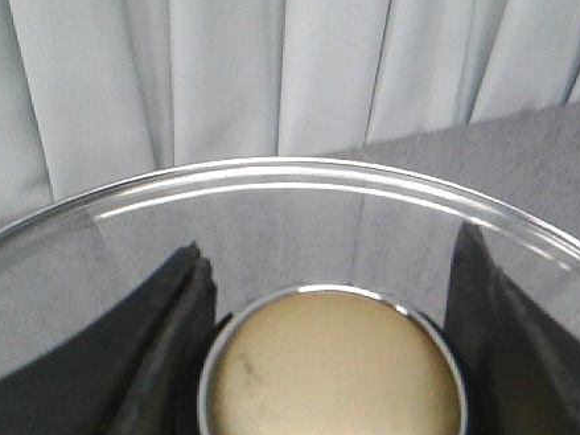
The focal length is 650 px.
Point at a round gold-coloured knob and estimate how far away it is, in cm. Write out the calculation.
Pixel: (332, 401)
Edges: (198, 393), (467, 393)
Apparent span = 467 − 198 = 269 px
Real span ≈ 3.9 cm
Depth = focal length × real span / apparent span = 650 × 3.9 / 269 = 9.4 cm
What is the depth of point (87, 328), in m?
0.087
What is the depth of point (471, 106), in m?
0.688
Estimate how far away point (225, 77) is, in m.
0.529
